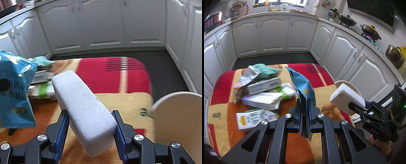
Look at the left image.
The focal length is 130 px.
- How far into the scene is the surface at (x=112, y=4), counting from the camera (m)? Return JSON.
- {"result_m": 1.056}
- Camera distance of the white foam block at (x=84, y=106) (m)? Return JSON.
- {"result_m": 0.101}
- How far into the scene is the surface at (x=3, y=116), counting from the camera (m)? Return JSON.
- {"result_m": 0.138}
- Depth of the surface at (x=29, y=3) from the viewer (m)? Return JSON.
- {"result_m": 1.156}
